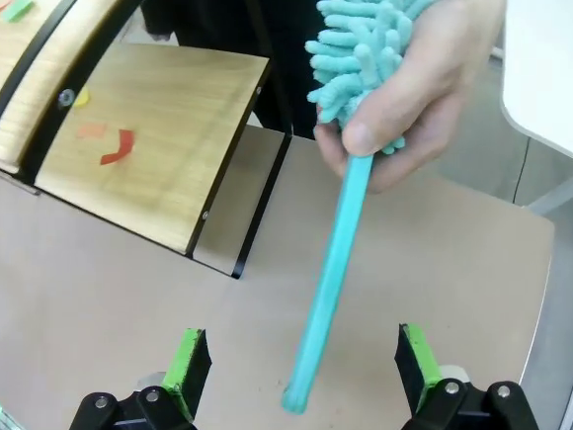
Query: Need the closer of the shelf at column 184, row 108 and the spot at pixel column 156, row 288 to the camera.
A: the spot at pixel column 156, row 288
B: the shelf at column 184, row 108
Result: B
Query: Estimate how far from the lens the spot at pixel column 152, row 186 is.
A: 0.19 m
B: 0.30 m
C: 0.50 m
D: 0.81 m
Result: B
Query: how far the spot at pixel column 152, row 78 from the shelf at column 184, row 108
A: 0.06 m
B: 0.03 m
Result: A
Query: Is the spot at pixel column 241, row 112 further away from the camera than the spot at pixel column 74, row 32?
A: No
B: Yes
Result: B
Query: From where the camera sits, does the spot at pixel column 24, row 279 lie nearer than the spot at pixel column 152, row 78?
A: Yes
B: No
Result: B
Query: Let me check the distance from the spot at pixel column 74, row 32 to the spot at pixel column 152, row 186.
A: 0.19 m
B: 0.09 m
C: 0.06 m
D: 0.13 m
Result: A
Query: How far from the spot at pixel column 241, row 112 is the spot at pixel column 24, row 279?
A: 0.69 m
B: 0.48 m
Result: B
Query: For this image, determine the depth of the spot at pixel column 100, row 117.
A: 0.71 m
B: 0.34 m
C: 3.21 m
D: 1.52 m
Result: B
